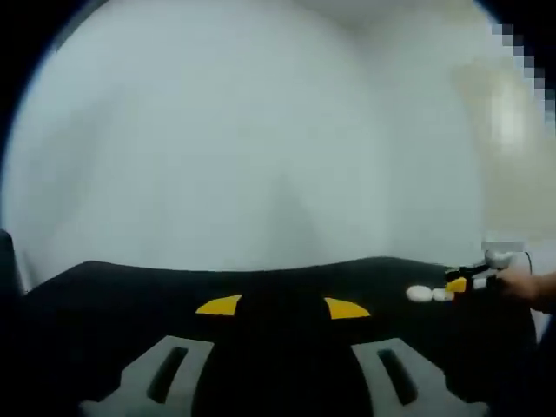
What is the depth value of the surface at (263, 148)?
52.9 cm
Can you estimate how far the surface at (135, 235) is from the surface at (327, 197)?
62.2 cm
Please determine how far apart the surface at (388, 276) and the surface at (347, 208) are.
30.1 cm
